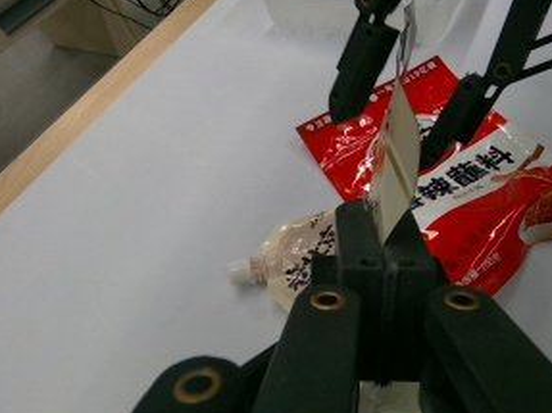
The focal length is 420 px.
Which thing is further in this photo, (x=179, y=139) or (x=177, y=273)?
(x=179, y=139)

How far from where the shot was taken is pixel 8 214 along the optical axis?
0.443 metres

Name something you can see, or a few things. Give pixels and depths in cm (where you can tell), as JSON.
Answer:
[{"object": "small beige spouted pouch", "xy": [291, 258], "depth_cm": 31.2}, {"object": "grey-green printed pouch", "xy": [399, 156]}, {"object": "red snack packet", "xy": [485, 194], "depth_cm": 28.6}]

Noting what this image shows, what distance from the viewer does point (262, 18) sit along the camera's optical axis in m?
0.540

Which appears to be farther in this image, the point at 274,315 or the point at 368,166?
the point at 368,166

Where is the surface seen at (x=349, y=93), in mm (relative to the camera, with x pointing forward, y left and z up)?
(165, -29, 45)

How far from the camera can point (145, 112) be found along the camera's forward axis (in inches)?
19.07

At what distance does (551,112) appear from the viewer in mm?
330

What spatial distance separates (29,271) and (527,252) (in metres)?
0.405

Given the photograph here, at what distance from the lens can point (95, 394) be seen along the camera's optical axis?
0.305m

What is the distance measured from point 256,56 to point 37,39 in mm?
2003

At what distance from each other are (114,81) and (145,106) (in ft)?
0.394

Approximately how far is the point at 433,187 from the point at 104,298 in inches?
10.89

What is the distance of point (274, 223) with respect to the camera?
0.347m

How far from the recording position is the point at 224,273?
0.332 metres

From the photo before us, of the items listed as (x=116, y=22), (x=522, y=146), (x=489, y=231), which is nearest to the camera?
(x=489, y=231)

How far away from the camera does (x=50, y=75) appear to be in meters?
1.854

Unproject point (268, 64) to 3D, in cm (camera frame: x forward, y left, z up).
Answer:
(47.8, 0.7, 16.1)
